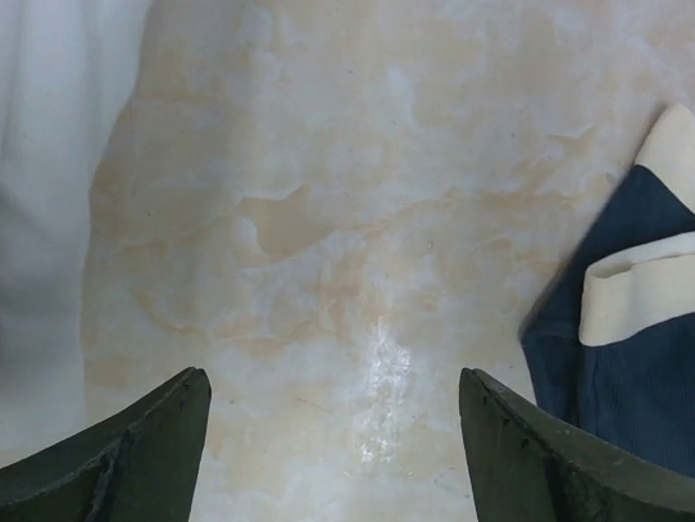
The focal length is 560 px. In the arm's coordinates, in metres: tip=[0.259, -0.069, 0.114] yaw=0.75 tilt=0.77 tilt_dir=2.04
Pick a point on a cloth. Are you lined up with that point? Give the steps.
Cloth: at (661, 319)
Where the gripper would land if lowered vertically: (272, 322)
Error right in the image: about 0.207 m
Error up in the image: about -0.005 m
Image right, in the arm's axes = (cos(yaw), sin(yaw)) = (cos(0.75), sin(0.75)) = (0.732, 0.682)
Image up, in the arm's axes = (-sin(yaw), cos(yaw)) = (-0.682, 0.732)
Move = error right * image right + error up * image up = 0.207 * (0.732, 0.682) + (-0.005) * (-0.682, 0.732) = (0.155, 0.138) m
Goal = tip + move = (0.259, -0.069) + (0.155, 0.138) = (0.414, 0.069) m
Length of the move = sqrt(0.155^2 + 0.138^2) = 0.208 m
Lined up (within 0.02 m)? 0.208 >= 0.02, so no
